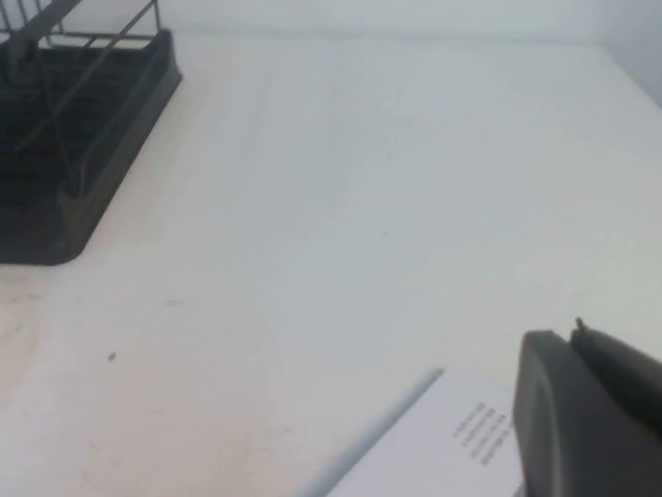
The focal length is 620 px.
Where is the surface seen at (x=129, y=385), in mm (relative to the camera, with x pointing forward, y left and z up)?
(308, 94, -64)

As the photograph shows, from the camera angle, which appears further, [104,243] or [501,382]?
[104,243]

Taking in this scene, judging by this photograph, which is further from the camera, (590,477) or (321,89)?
(321,89)

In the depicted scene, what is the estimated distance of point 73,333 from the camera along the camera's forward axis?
0.337 meters

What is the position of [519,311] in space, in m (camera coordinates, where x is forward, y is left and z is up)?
(0.356, -0.112, -0.032)

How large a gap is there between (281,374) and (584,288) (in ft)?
0.622

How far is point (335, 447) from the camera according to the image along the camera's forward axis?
28.1cm

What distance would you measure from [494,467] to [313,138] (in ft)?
1.070

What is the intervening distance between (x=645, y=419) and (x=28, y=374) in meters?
0.298

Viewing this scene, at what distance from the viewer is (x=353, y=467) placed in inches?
10.65

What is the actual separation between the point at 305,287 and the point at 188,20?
1.513 feet

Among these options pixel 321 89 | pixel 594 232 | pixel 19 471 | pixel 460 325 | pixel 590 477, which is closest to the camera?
pixel 590 477

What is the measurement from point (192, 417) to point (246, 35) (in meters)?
0.537

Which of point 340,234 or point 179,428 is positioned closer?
point 179,428

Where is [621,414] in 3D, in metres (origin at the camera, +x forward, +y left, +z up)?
(0.084, -0.040, -0.021)

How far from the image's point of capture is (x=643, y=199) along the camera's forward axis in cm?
45.5

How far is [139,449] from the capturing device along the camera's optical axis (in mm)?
279

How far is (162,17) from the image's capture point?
27.99 inches

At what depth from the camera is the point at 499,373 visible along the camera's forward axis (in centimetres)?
31.9

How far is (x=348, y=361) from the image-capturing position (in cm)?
32.3

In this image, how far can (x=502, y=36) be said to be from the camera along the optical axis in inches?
28.52

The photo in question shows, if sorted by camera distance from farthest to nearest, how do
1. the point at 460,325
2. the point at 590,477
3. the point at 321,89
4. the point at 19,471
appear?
the point at 321,89 > the point at 460,325 > the point at 19,471 > the point at 590,477

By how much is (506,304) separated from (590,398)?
0.924 ft
